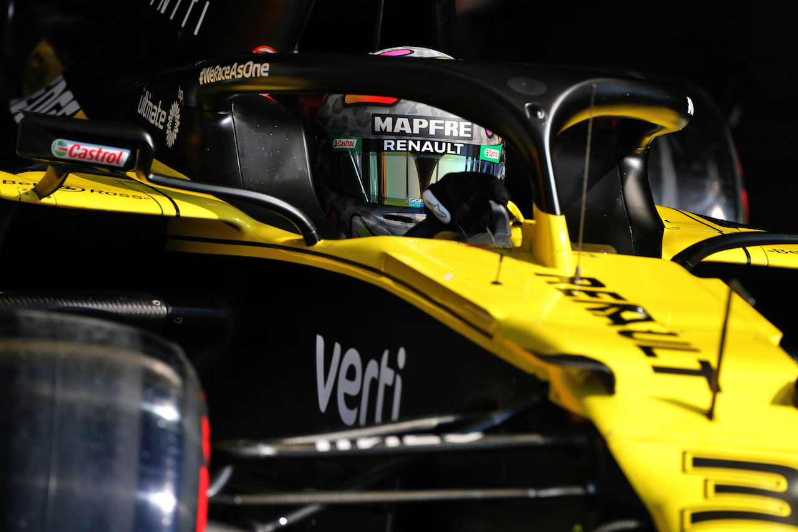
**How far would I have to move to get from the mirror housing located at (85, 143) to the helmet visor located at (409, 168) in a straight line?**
56 cm

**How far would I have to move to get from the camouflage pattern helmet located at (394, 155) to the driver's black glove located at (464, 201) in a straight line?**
29 cm

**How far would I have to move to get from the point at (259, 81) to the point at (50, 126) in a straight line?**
32 cm

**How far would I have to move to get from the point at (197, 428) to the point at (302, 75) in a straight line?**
61 cm

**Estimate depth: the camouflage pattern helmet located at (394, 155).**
181 cm

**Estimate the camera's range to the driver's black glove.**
155 cm

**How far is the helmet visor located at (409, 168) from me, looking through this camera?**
181 cm

